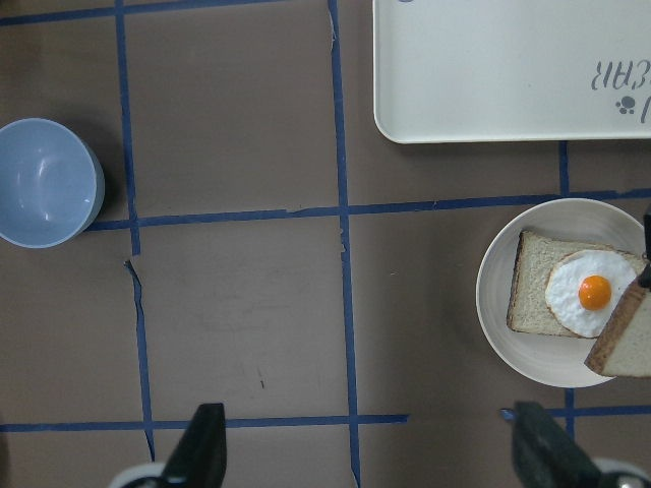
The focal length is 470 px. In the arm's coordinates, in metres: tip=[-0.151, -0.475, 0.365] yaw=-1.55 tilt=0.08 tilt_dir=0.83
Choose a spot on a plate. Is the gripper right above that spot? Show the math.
Plate: at (550, 360)
Going straight down, the gripper lands at: (359, 281)
Error right in the image: about 0.207 m
Error up in the image: about -0.086 m
Image right, in the arm's axes = (cos(yaw), sin(yaw)) = (cos(-1.55), sin(-1.55)) = (0.021, -1.000)
Image up, in the arm's axes = (-sin(yaw), cos(yaw)) = (1.000, 0.021)
Move = error right * image right + error up * image up = 0.207 * (0.021, -1.000) + (-0.086) * (1.000, 0.021) = (-0.082, -0.209) m
New position = tip + move = (-0.151, -0.475) + (-0.082, -0.209) = (-0.233, -0.684) m
Length of the move = sqrt((-0.082)^2 + (-0.209)^2) = 0.225 m
Lined up (within 0.02 m)? 0.225 >= 0.02, so no
